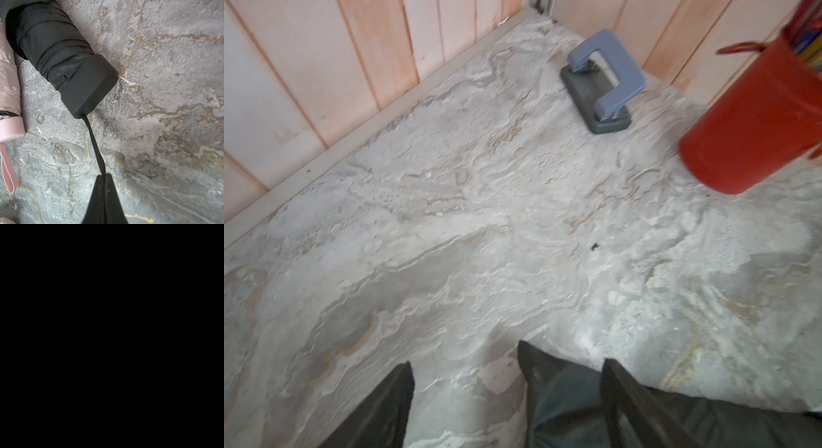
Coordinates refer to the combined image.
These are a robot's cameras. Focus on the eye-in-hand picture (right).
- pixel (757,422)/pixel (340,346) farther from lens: Pixel (757,422).
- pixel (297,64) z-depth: 7.6 inches.
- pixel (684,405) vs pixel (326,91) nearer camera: Pixel (684,405).
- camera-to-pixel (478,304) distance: 7.6 inches.
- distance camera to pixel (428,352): 6.8 inches.
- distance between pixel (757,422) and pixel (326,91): 16.9 inches.
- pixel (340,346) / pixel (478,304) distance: 3.8 inches.
